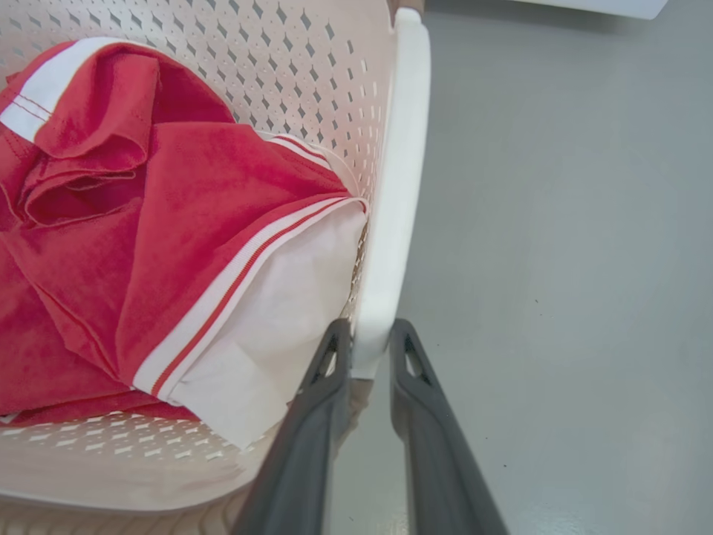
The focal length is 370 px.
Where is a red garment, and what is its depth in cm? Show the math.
Pixel: (114, 199)
Endpoints: (5, 414), (210, 90)
Size in the image = sqrt((210 - 5)^2 + (414 - 90)^2) = 383 px
Physical size ≈ 18.2 cm
Distance from the camera = focal length * physical size / size in the image = 370 * 18.2 / 383 = 17.6 cm
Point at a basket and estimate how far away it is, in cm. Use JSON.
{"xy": [316, 69], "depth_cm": 18.0}
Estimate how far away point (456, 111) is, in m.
0.255
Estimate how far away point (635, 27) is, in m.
0.262
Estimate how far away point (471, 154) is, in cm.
25.0
